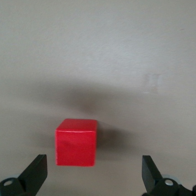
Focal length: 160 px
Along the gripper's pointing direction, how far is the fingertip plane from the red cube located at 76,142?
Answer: About 1.7 cm
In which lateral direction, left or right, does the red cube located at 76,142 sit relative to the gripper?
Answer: Left
